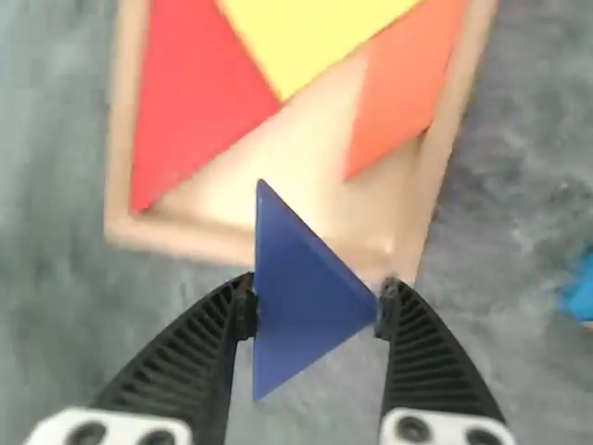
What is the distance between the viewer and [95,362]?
0.624 feet

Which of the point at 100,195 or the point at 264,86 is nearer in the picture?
the point at 264,86

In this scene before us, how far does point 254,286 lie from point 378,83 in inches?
3.19

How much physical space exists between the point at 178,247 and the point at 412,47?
111mm

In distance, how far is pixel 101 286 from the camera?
0.180 metres

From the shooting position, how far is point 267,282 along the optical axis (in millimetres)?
120

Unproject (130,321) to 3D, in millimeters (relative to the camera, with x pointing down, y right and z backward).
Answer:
(43, -77, -184)

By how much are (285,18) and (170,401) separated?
0.392ft

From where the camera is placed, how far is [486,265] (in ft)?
0.541

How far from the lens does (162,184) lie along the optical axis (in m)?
0.156

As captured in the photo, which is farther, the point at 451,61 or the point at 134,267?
the point at 134,267

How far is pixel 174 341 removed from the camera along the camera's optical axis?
0.310ft

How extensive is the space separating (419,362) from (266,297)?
0.048 metres

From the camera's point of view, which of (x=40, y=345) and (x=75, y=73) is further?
(x=40, y=345)

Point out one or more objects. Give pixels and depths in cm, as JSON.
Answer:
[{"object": "blue triangle", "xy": [297, 305], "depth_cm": 12.2}, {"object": "square wooden tray", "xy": [119, 112], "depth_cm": 15.2}, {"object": "red triangle", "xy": [194, 102], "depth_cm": 14.8}, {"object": "yellow triangle", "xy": [305, 31], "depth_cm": 14.0}]

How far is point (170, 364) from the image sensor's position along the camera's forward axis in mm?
88

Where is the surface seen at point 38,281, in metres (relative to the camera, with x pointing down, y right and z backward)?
(0.025, -0.116, -0.182)

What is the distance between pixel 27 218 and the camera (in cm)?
17.5
